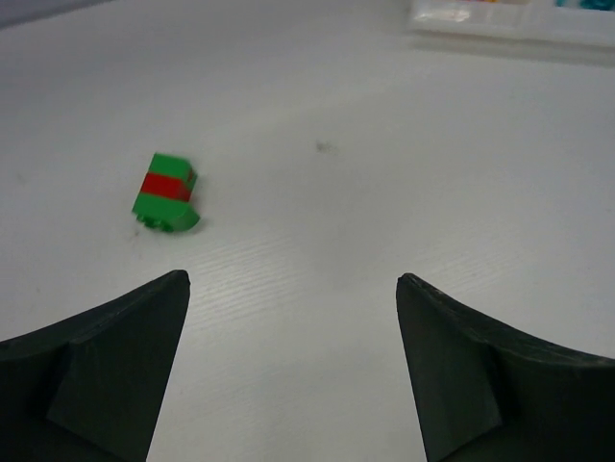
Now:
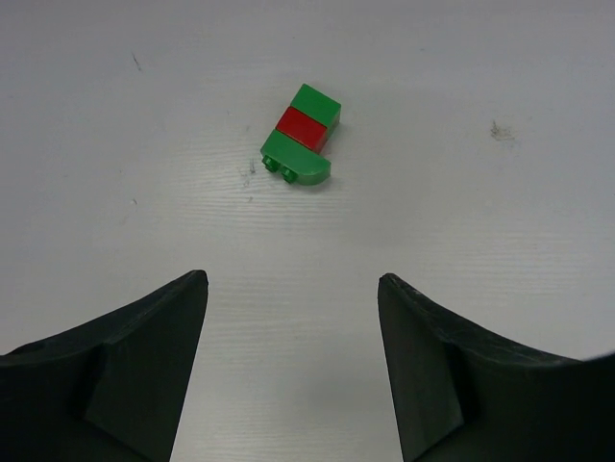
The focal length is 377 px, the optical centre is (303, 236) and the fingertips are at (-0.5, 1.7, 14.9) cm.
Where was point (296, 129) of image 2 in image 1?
[157, 188]
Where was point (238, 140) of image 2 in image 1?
[114, 212]
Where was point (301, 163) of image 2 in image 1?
[168, 211]
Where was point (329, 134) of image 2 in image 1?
[189, 186]
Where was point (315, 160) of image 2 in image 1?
[179, 206]
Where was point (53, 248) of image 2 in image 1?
out of view
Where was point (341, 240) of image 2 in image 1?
[224, 266]
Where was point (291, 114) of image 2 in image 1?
[150, 177]
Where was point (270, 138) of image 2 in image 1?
[138, 199]
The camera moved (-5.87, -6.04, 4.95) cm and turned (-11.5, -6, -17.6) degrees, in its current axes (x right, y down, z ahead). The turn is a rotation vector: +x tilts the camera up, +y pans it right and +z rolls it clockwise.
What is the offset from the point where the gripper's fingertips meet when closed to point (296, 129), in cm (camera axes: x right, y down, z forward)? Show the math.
Match in image 1: (157, 188)
Lens distortion: small
Without the rotation = (157, 188) rotated by (11.5, 6, 17.6) degrees = (227, 74)
Parallax in x = 227 - 296 = -69 px
Pixels from centre = 227 - 303 = -76 px
Depth = (focal length · move right - pixels from centre · move ahead) / parallax = (377 · (-5.87) - (-76) · 4.95) / (-69) = (-2212.99 - (-376.2)) / (-69) = -1836.79 / (-69) = 26.6 cm
Right of the camera = (x - centre x) · depth / focal length = (296 - 303) · 26.6 / 377 = -0.5 cm
Down from the camera = (y - centre y) · depth / focal length = (129 - 236) · 26.6 / 377 = -7.5 cm
From the fingertips = (right, down, depth) - fingertips = (-0.5, -7.5, 26.6) - (-0.5, 1.7, 14.9) = (0.0, -9.2, 11.7) cm
Between the fingers? no
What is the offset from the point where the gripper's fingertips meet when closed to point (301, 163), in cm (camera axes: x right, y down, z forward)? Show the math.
Match in image 1: (168, 211)
Lens distortion: small
Without the rotation = (168, 211) rotated by (11.5, 6, 17.6) degrees = (231, 101)
Parallax in x = 231 - 301 = -70 px
Pixels from centre = 231 - 303 = -72 px
Depth = (focal length · move right - pixels from centre · move ahead) / parallax = (377 · (-5.87) - (-72) · 4.95) / (-70) = (-2212.99 - (-356.4)) / (-70) = -1856.59 / (-70) = 26.5 cm
Right of the camera = (x - centre x) · depth / focal length = (301 - 303) · 26.5 / 377 = -0.1 cm
Down from the camera = (y - centre y) · depth / focal length = (163 - 236) · 26.5 / 377 = -5.1 cm
From the fingertips = (right, down, depth) - fingertips = (-0.1, -5.1, 26.5) - (-0.5, 1.7, 14.9) = (0.4, -6.8, 11.6) cm
Between the fingers? no
